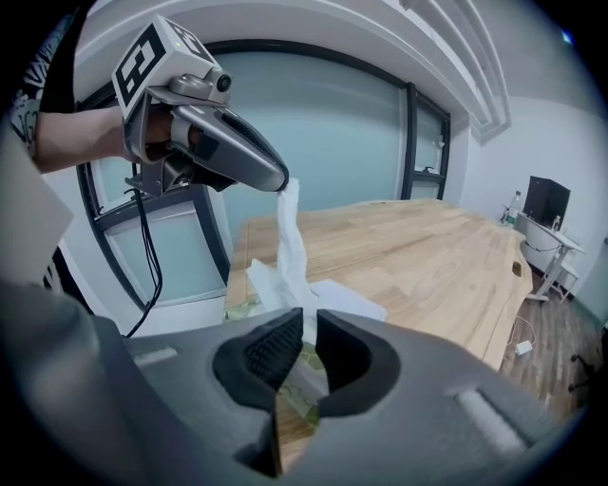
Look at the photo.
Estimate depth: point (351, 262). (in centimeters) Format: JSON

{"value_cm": 29.4}

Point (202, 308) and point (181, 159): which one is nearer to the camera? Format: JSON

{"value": "point (181, 159)"}

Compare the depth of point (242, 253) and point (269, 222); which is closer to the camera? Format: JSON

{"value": "point (242, 253)"}

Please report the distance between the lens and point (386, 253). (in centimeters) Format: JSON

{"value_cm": 31.2}

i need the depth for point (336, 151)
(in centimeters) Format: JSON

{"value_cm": 94.1}

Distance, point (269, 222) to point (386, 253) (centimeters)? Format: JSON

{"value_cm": 42.1}

